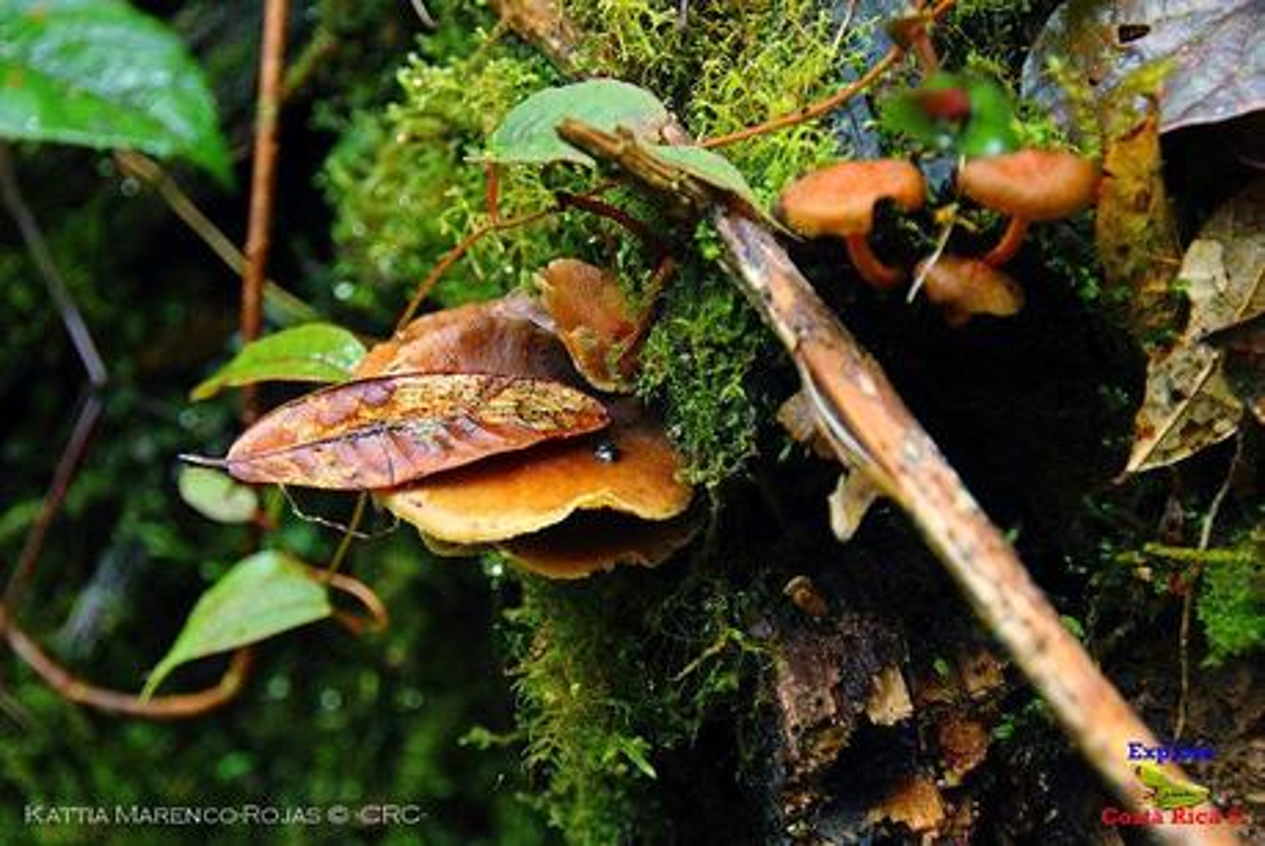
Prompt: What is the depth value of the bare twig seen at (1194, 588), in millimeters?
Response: 401 mm.

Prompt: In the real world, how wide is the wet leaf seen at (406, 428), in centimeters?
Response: 2 cm.

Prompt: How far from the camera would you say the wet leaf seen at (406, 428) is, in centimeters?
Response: 40 cm.

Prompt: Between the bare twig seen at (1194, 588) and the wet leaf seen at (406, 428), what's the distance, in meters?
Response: 0.17 m.

